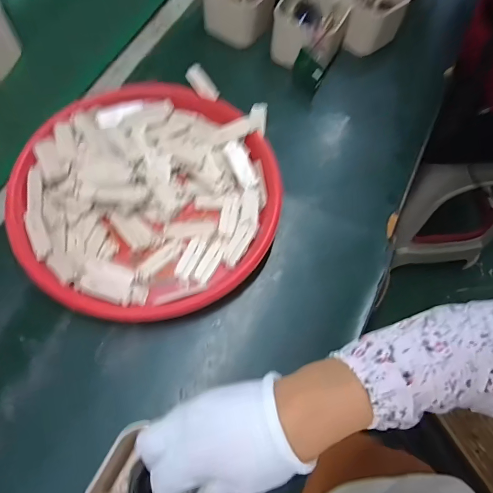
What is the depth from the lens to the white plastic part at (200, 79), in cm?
50.3
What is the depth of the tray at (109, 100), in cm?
42.4
